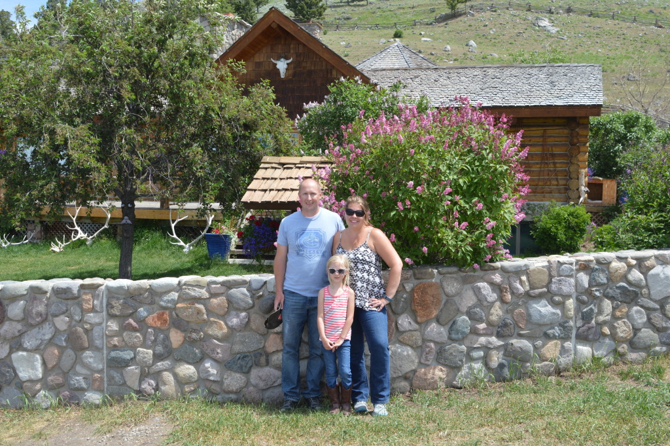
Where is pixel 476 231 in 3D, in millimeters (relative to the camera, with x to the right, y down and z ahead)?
(1241, 75, 5461)

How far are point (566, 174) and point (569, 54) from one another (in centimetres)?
4560

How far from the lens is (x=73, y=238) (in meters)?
14.4

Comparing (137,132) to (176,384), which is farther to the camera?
(137,132)

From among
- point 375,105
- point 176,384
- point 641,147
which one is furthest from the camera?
point 641,147

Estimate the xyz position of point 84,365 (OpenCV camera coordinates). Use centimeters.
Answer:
(-217, 123, 539)

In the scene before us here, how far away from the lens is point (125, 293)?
5348 millimetres

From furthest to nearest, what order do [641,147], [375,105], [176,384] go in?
[641,147] > [375,105] > [176,384]

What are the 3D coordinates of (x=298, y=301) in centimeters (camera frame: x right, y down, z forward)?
(-29, 63, 502)

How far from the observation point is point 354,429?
14.8 ft

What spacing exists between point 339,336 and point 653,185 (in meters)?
4.70

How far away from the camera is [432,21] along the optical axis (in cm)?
7369

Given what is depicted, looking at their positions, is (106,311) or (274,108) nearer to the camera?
(106,311)

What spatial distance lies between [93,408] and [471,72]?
14.5m

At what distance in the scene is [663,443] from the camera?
165 inches

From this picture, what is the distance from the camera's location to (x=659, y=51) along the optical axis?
55.1 metres

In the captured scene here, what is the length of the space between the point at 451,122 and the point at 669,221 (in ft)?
9.93

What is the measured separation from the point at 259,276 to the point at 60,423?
200cm

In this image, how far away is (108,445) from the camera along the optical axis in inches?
181

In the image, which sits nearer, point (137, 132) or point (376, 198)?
point (376, 198)

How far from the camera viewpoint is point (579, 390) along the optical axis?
524cm

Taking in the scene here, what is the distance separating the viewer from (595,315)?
5.79m

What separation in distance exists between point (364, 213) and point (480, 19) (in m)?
73.2
